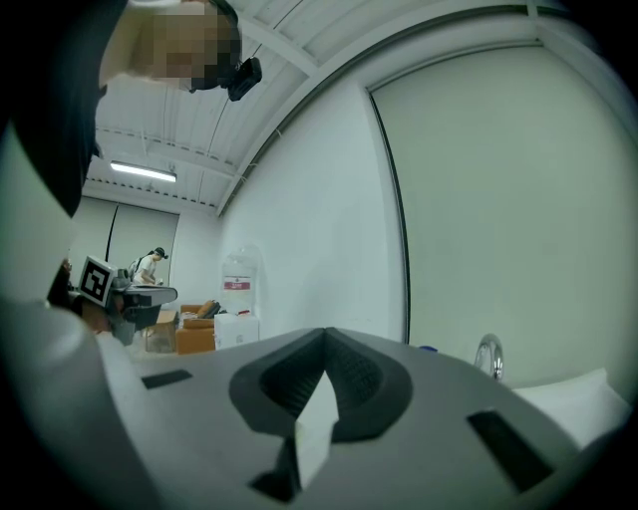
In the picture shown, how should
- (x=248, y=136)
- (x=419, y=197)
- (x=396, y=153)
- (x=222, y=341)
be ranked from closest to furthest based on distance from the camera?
(x=419, y=197)
(x=396, y=153)
(x=222, y=341)
(x=248, y=136)

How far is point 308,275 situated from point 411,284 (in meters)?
0.47

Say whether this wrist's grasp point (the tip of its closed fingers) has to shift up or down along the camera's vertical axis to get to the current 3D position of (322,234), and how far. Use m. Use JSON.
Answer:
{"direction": "up", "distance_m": 0.142}

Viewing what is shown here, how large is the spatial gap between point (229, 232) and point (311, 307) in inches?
97.50

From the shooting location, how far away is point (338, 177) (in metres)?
0.69

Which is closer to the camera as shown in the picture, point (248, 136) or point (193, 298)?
point (248, 136)

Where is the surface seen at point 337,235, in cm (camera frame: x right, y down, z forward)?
(6.5, -7.6, 64.4)

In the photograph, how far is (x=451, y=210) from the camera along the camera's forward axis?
1.529 ft

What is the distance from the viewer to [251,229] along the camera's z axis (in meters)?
1.50

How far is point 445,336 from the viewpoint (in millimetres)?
422

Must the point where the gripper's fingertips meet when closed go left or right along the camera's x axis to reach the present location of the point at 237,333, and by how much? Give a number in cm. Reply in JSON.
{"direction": "left", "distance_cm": 62.3}

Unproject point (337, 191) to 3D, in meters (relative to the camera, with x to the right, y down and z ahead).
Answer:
(0.071, -0.291, 0.682)

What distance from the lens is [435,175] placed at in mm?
513

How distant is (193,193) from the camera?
9.238 feet

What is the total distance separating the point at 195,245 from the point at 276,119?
356.9cm

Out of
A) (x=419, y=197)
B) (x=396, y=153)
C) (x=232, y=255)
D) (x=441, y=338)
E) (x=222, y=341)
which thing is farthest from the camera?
(x=232, y=255)

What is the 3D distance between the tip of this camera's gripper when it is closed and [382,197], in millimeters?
534

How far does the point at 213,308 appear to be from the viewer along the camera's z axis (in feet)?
6.95

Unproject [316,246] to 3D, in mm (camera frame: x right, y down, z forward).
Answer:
(-29, -32, 731)

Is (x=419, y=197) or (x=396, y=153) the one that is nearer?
(x=419, y=197)

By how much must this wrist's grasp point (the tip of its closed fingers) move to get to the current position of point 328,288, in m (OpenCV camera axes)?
(0.033, 0.099, 0.531)

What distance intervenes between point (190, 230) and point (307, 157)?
3927mm

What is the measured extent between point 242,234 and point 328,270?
5.023 ft

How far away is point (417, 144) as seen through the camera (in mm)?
571

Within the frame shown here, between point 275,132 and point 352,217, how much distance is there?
68.42 inches

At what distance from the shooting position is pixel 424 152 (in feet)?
1.79

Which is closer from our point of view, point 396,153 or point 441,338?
point 441,338
